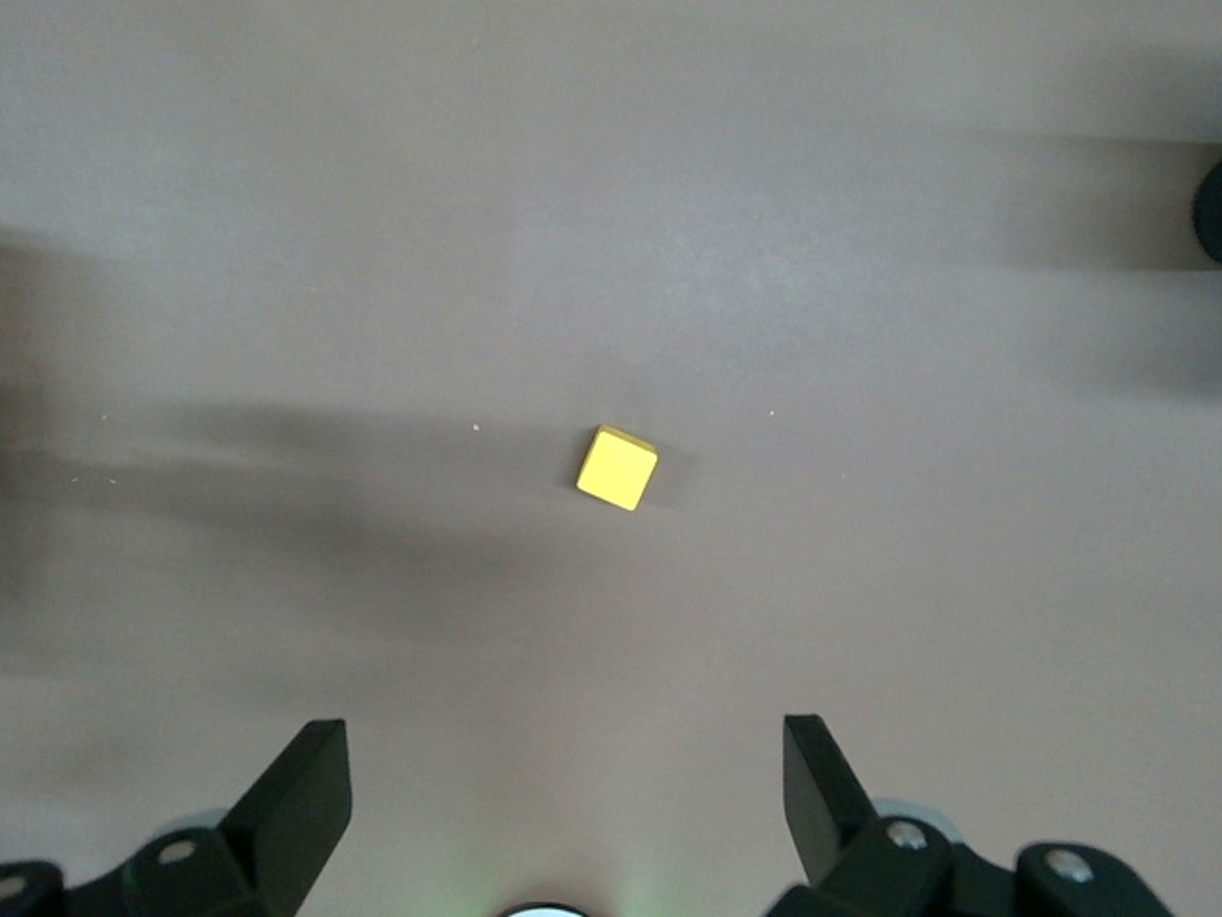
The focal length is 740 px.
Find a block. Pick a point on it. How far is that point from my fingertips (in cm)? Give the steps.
Where the fingertips would meet: at (567, 730), depth: about 16.4 cm
Block: at (619, 469), depth: about 56.9 cm
Ahead = object depth - fingertip depth = 56.9 - 16.4 = 40.5 cm
Right of the fingertips: about 1.4 cm
Down from the fingertips: about -5.4 cm
Straight-line distance = sqrt(ahead^2 + right^2 + down^2) = sqrt(40.5^2 + 1.4^2 + (-5.4)^2) = 40.9 cm
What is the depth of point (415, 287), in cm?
59.5
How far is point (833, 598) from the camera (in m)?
0.64
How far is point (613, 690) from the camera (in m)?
0.66
